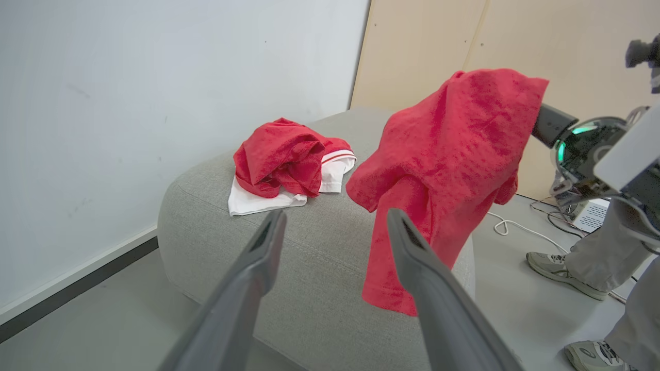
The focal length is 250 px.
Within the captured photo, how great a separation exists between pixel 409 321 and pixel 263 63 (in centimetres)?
85.8

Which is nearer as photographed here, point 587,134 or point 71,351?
point 587,134

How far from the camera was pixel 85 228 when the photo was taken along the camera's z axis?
523 mm

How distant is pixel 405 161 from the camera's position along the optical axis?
0.670 ft

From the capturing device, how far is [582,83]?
1.120m

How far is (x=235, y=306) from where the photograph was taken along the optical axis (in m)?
0.065

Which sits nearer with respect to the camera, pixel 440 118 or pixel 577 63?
pixel 440 118

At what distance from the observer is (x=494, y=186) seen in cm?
18.9

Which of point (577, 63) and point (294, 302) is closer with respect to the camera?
point (294, 302)

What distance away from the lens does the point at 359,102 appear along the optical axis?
155.0 cm

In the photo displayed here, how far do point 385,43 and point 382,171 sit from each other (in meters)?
1.428

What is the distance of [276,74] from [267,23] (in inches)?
6.56

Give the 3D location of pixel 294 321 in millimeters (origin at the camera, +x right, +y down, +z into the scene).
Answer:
(-54, 187, 373)

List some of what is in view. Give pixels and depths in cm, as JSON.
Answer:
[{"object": "hanging garment", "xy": [454, 144], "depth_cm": 19.0}, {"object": "seat", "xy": [309, 267], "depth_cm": 35.2}]

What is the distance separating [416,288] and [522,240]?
125.5 centimetres

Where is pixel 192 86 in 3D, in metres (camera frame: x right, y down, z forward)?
(-0.359, -0.286, 0.640)

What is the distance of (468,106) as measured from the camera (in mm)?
192

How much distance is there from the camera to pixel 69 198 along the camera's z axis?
0.478 meters
